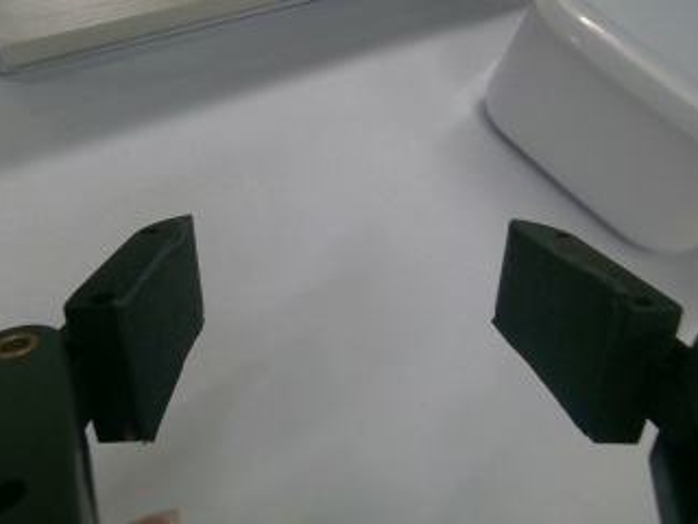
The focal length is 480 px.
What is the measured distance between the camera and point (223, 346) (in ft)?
0.492

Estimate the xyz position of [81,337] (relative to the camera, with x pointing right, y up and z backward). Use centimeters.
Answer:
(-4.1, -1.2, -7.0)

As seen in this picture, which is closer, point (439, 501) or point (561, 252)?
point (561, 252)

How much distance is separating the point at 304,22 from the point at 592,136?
14.8 cm

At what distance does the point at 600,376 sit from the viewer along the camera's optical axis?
8.1 centimetres

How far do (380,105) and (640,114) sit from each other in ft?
0.341

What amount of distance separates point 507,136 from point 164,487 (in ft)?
0.651

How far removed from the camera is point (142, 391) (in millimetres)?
75

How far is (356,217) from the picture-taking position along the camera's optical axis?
188 millimetres

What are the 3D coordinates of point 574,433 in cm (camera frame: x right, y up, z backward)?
(7.7, -5.9, -16.7)

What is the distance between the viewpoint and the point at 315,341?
0.159 metres

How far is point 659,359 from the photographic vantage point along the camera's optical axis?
0.256 ft

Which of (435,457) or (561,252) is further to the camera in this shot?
(435,457)

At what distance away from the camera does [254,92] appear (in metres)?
0.208

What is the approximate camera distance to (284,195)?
0.185m

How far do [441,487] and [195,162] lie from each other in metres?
0.144

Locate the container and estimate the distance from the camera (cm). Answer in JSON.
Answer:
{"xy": [664, 118], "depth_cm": 16.5}

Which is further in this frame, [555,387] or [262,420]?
[262,420]
